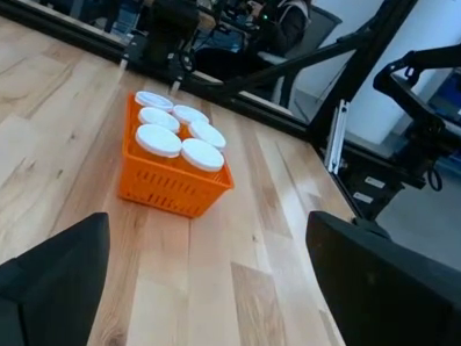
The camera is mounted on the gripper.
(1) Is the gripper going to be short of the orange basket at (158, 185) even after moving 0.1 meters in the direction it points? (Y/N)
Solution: Y
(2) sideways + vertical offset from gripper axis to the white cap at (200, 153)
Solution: right: 0.010 meters; down: 0.060 meters
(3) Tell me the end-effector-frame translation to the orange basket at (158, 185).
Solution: left: 0.030 meters; down: 0.085 meters; forward: 0.233 meters
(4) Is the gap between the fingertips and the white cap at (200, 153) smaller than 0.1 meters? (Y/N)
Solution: N
